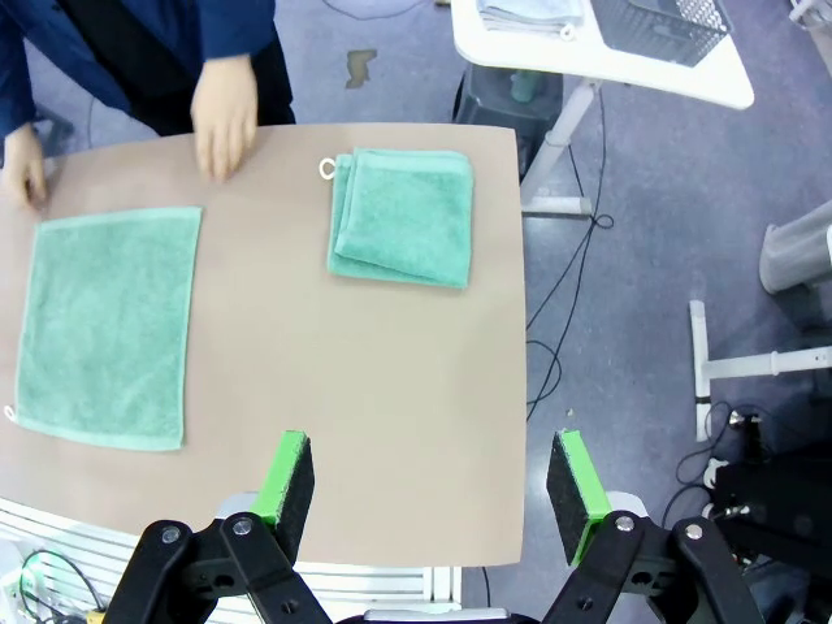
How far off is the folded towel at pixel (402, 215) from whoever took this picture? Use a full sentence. From the lens, the folded towel at pixel (402, 215) is about 23.2 in away.
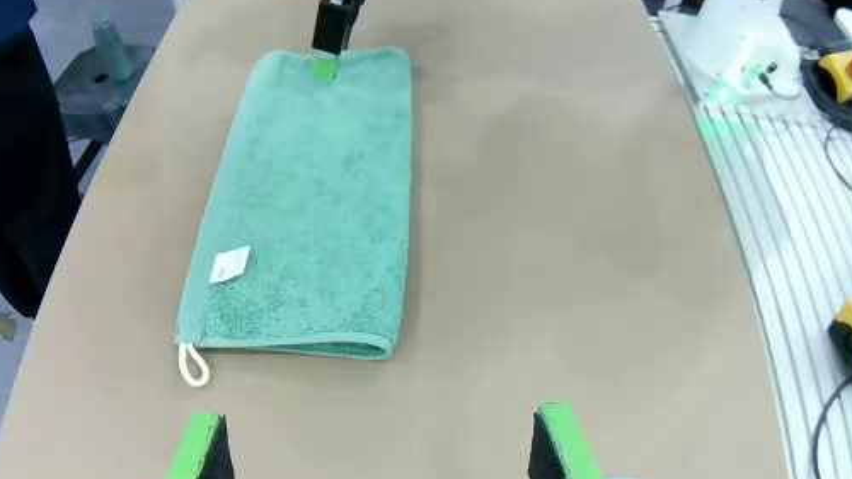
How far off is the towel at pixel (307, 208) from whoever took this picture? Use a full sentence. From the lens, the towel at pixel (307, 208) is about 20.3 in away.
